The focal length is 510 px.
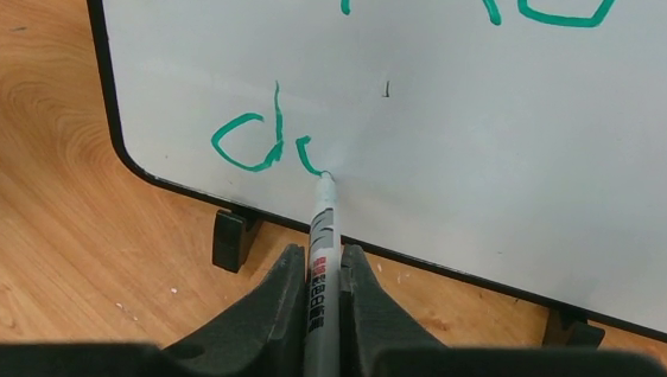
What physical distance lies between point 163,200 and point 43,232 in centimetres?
5.9

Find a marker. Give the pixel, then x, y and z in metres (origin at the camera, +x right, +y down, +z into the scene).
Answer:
[321,266], at (-0.003, 0.019, 0.124)

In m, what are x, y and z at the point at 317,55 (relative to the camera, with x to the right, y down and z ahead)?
(-0.005, -0.046, 0.175)

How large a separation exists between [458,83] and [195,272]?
0.502ft

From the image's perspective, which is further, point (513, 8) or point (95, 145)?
point (95, 145)

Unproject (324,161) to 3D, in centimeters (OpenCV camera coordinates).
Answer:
(-0.3, -1.1, 20.6)

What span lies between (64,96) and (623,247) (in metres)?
0.274

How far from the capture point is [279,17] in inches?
6.62

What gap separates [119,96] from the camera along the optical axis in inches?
8.19

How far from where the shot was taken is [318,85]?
183 mm

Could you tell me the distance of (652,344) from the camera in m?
0.244

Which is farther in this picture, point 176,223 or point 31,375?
point 176,223

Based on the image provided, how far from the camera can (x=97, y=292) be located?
243mm

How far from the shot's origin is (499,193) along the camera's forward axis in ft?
0.646

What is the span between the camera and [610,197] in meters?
0.186

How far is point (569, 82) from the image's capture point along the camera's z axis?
0.161 meters

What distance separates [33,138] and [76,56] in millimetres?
49

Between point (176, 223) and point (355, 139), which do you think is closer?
point (355, 139)
